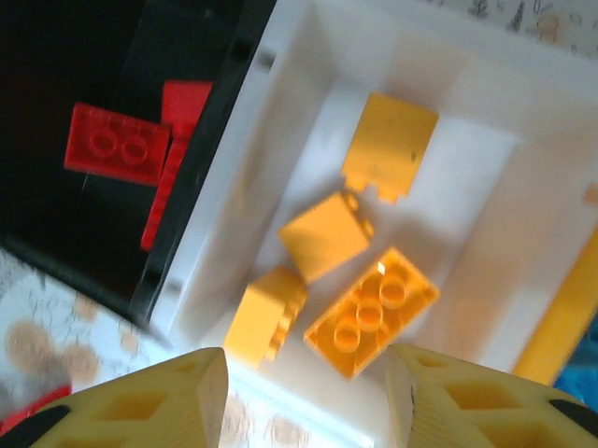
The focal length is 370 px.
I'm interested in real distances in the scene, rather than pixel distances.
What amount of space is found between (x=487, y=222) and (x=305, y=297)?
9.7 cm

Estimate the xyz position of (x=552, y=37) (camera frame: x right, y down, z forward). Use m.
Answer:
(0.121, -0.090, 0.174)

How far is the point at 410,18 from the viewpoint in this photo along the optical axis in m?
0.114

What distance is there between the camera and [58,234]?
208 mm

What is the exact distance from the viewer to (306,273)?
0.188 meters

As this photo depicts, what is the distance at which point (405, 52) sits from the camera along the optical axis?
0.131 meters

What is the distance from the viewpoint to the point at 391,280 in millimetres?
175

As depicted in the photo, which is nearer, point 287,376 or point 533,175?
point 533,175

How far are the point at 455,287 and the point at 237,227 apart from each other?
10.5cm

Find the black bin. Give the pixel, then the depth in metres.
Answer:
(75, 56), 0.185 metres

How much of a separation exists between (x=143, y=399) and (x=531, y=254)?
0.379ft

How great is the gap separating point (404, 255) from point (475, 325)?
66 millimetres

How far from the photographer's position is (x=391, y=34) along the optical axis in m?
0.123

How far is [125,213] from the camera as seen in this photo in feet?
0.733

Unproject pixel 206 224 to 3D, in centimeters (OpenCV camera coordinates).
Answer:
(-3.5, 0.0, 13.3)

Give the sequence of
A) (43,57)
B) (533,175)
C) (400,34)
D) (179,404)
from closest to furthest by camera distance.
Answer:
(179,404)
(400,34)
(533,175)
(43,57)

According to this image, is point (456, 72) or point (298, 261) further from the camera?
point (298, 261)

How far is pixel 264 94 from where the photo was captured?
0.411 ft

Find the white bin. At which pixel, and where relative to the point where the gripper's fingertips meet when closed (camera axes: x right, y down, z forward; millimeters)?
(468, 187), offset (83, -54, 91)
